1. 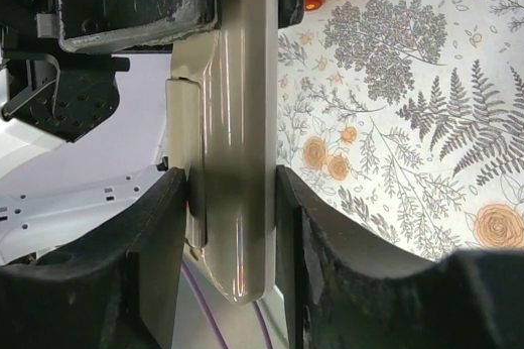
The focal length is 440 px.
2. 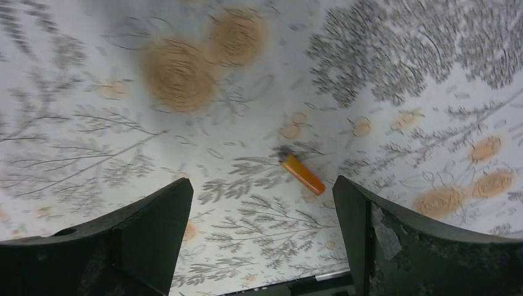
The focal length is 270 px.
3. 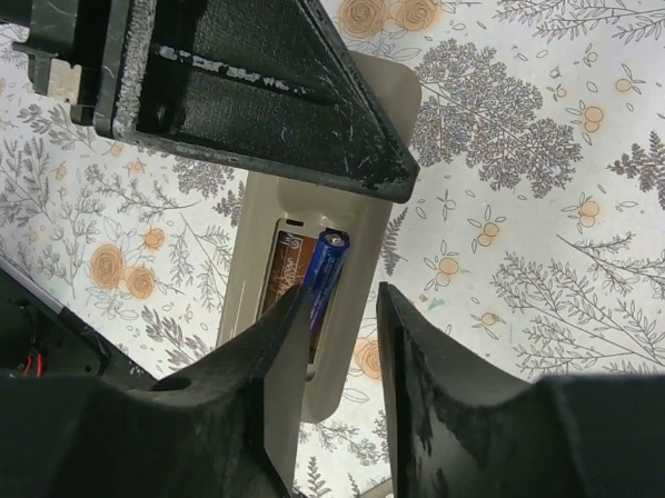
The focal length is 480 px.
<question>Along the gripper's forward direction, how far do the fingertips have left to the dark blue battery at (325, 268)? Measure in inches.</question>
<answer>0.4</answer>
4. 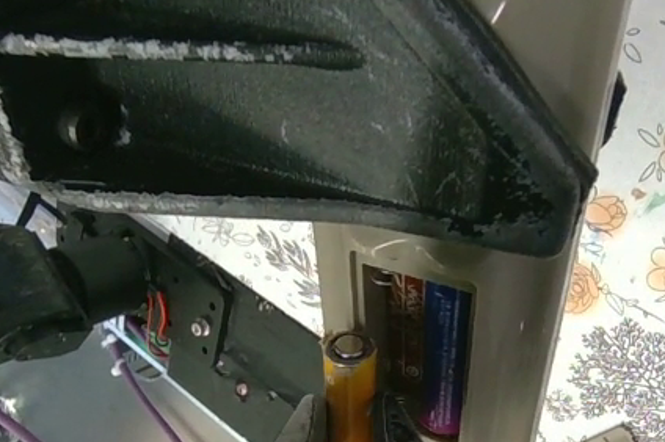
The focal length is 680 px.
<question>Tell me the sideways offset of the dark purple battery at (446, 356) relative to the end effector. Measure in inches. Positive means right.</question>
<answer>0.7</answer>
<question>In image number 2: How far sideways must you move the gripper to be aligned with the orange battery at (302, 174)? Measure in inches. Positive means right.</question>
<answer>1.1</answer>
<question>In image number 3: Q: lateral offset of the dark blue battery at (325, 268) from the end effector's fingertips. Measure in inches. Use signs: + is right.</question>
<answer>-0.2</answer>
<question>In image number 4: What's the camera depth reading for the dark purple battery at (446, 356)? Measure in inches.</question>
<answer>5.1</answer>
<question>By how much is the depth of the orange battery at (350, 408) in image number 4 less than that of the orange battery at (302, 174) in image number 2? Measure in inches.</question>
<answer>2.1</answer>
